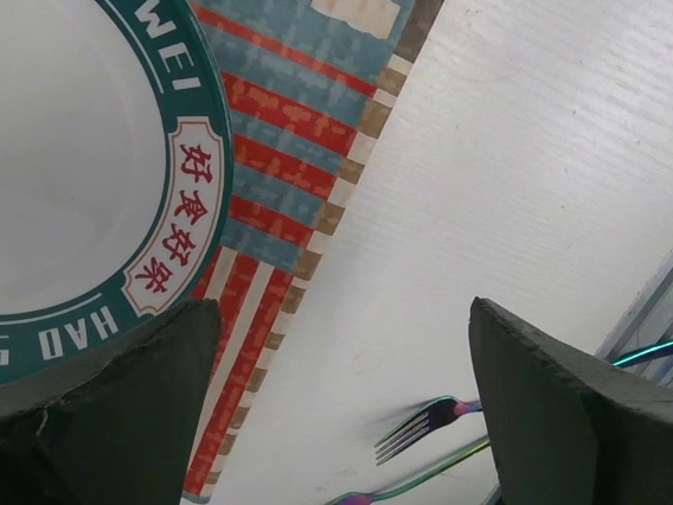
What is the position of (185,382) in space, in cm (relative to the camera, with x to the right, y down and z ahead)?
(-3.6, 3.1, 12.4)

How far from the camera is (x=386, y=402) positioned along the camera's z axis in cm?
29.8

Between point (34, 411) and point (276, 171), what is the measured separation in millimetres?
160

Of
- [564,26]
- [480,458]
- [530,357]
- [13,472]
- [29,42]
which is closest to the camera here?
[13,472]

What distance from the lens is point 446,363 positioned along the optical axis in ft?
0.960

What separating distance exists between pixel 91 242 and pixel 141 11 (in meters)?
0.094

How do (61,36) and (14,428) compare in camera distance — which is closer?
(14,428)

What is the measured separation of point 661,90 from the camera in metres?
0.237

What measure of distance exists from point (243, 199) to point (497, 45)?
12.5 cm

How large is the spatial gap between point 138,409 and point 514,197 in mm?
205

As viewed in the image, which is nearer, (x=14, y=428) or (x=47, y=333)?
(x=14, y=428)

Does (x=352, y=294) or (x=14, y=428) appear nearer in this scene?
(x=14, y=428)

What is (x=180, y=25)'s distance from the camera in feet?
0.555

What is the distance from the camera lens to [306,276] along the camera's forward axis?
0.777 ft

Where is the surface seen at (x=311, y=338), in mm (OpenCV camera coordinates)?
(-13, 44, 266)

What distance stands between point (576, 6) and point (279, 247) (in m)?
0.163

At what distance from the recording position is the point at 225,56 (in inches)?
7.65

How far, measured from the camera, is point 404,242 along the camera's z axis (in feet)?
0.819

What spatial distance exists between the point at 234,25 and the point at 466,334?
0.195m

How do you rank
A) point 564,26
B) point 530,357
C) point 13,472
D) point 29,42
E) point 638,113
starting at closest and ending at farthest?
point 13,472 < point 530,357 < point 29,42 < point 564,26 < point 638,113

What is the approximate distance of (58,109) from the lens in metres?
0.188

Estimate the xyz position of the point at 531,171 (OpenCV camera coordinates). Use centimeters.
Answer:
(9.4, -3.9, 24.5)

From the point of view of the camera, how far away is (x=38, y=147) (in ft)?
0.634
